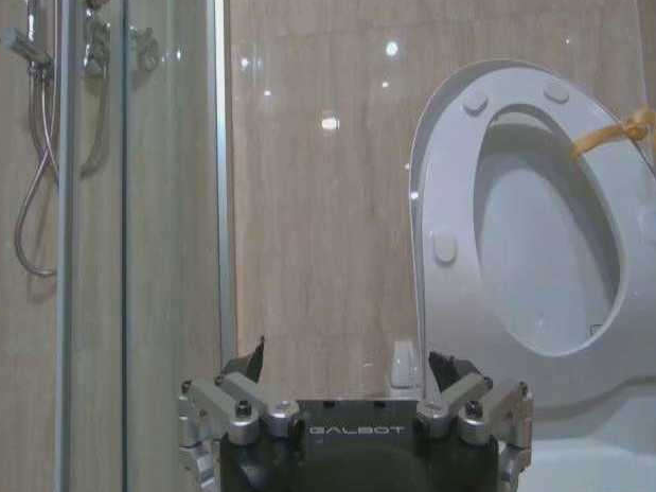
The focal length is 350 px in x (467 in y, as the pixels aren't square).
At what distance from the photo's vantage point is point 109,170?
0.48 metres

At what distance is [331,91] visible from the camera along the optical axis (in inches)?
36.57

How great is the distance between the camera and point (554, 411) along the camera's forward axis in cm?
49.0

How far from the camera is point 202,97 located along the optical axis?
0.84 metres

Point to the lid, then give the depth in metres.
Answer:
(533, 238), 0.557 metres

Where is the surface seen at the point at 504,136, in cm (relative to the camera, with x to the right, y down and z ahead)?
(30.2, -14.0, 58.3)

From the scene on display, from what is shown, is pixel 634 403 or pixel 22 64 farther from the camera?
pixel 22 64

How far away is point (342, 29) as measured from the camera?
94.4cm

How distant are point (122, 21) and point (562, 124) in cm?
68.2

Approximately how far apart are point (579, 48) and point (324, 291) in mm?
803

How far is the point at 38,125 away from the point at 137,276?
657mm

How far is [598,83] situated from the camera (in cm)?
85.1

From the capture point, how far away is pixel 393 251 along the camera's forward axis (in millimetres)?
871

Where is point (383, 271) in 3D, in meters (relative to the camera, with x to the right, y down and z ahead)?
(0.138, 0.051, 0.868)

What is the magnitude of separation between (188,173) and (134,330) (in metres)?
0.34

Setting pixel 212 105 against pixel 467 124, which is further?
pixel 212 105

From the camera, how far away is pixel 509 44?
0.90 metres

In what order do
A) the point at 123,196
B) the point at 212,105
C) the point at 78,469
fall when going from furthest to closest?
the point at 212,105 → the point at 123,196 → the point at 78,469
